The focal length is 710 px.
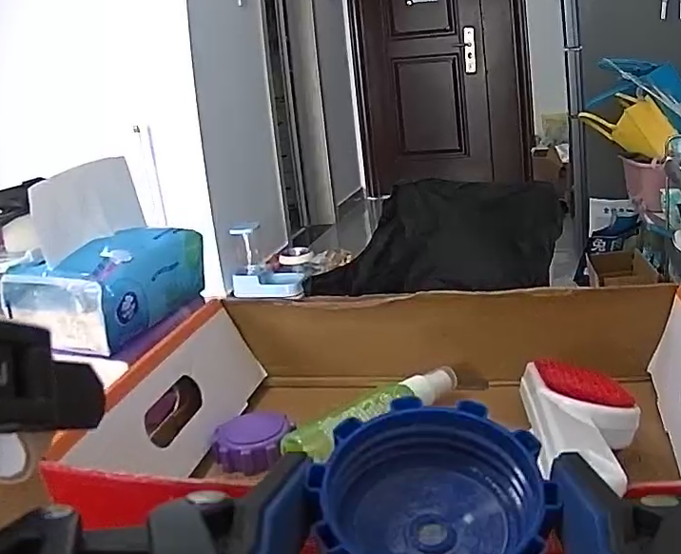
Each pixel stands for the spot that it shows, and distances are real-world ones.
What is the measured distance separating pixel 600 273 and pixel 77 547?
2.324 metres

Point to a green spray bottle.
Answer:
[376, 409]

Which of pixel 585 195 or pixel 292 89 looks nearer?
pixel 585 195

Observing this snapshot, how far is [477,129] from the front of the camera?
461.2cm

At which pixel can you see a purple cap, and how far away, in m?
(252, 440), 0.414 m

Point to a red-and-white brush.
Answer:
[580,405]

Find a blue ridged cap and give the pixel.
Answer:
(433, 519)

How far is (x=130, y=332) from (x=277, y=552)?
1.271 ft

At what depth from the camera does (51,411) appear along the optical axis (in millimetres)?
125

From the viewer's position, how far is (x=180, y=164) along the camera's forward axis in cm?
282.0

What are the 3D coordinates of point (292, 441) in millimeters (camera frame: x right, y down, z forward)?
(-27, 90, 383)

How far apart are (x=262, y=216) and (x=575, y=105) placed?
5.070ft

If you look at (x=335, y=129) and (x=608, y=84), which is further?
(x=335, y=129)

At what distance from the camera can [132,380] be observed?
394 mm

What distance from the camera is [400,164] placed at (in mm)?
4844

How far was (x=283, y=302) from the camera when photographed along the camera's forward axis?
50.2 cm

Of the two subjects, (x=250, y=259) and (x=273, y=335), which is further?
(x=250, y=259)

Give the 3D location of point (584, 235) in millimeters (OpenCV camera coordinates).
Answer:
(997, -175, 2789)

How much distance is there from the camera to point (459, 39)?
175.73 inches

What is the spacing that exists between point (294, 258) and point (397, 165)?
1853 mm

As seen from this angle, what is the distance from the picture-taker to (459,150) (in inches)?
184.65
